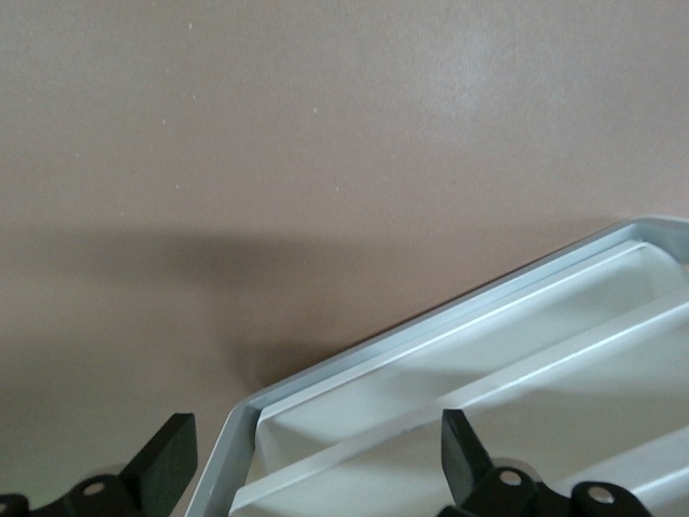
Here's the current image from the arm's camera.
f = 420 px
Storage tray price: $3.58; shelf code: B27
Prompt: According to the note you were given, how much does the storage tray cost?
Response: $3.58

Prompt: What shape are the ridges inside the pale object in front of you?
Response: Long and straight

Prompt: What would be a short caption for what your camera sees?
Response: Pale tray on a brownish surface

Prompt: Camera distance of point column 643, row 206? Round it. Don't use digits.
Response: Twenty-five centimetres

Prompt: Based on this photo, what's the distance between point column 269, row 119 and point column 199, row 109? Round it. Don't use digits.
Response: Four centimetres

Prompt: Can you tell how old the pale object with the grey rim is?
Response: No, its age can't be told from a photo.

